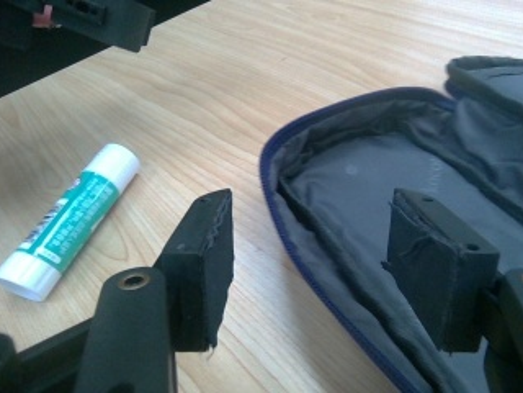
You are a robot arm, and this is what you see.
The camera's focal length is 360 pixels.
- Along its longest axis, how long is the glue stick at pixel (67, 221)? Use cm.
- around 9.7 centimeters
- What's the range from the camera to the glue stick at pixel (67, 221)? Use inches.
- around 7.3 inches
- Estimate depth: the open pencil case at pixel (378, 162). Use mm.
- around 207 millimeters
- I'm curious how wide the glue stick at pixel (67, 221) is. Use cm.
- around 2.3 centimeters
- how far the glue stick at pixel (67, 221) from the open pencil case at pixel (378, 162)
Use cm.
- around 17.3 centimeters
